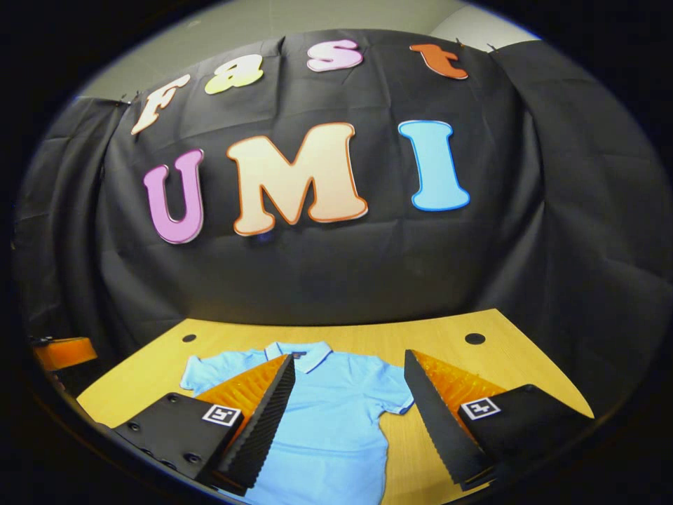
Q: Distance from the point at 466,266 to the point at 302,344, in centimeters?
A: 53.0
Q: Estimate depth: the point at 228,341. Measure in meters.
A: 0.568
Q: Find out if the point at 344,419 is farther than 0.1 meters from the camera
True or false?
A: True.
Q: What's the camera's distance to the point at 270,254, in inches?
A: 23.8
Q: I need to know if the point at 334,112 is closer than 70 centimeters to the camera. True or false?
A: True.
